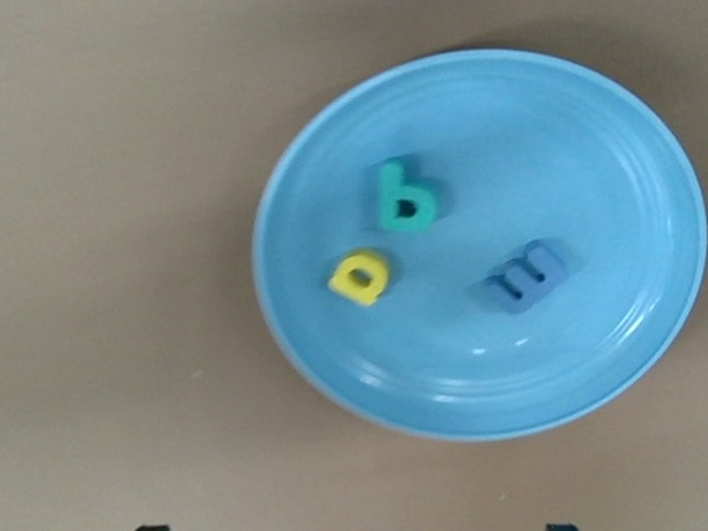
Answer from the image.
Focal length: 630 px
- What is the direct line distance between the blue plate at (622, 163) and point (360, 147) in cm? Digits only.
= 10.9
- distance camera the blue plate at (622, 163)
Measure in cm. Digits only.
= 25.7
- Can you tell how far point (508, 403) is from the camera in cm? Digits only.
= 31.8
